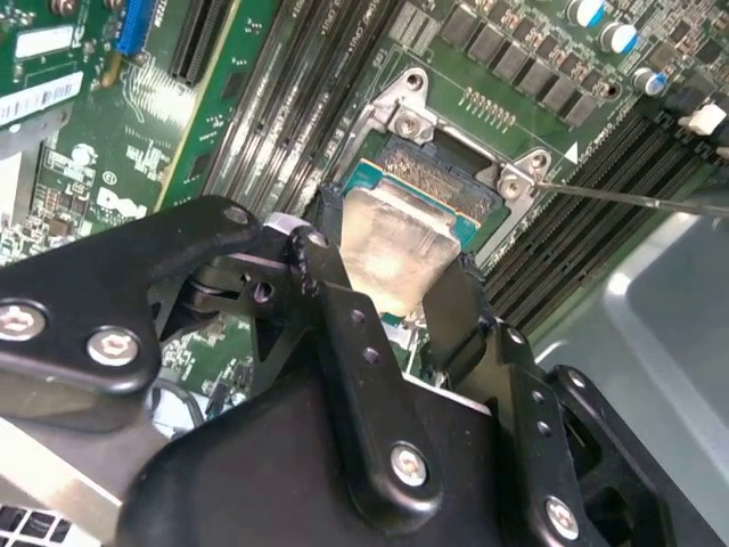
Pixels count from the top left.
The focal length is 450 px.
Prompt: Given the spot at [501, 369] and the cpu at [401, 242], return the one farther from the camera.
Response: cpu at [401, 242]

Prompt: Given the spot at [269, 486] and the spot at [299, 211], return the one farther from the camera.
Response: spot at [299, 211]

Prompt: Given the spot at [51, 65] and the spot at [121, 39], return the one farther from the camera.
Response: spot at [121, 39]

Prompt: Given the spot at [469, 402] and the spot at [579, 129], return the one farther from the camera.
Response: spot at [579, 129]

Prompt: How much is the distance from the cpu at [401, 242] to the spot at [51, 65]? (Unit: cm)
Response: 10.4

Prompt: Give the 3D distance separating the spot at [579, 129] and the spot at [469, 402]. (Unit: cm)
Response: 11.9

